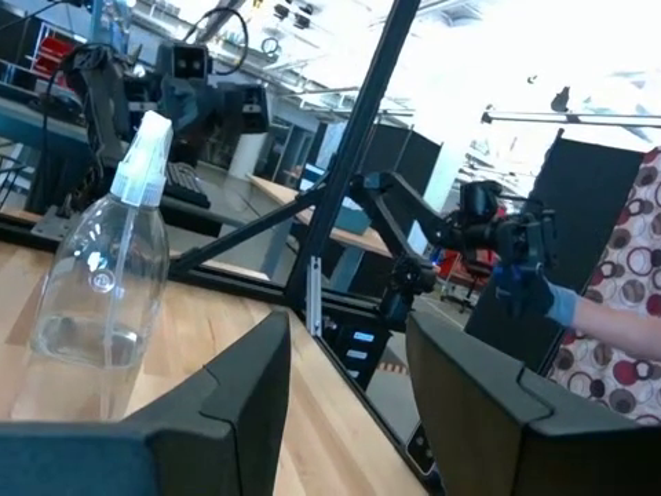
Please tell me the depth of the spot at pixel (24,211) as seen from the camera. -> Measured from the camera, the spot at pixel (24,211) is 74 centimeters away.
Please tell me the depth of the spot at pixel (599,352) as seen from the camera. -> Measured from the camera, the spot at pixel (599,352) is 220 centimeters away.
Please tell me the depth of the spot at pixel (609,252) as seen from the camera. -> Measured from the camera, the spot at pixel (609,252) is 229 centimeters away.
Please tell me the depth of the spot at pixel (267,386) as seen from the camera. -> Measured from the camera, the spot at pixel (267,386) is 8 centimeters away.
